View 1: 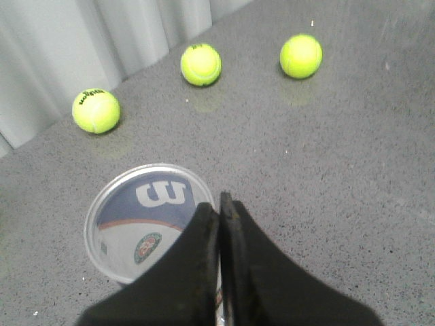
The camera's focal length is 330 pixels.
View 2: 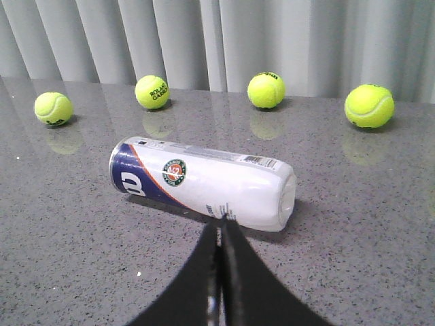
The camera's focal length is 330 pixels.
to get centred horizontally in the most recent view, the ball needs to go left.
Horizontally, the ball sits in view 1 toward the right.
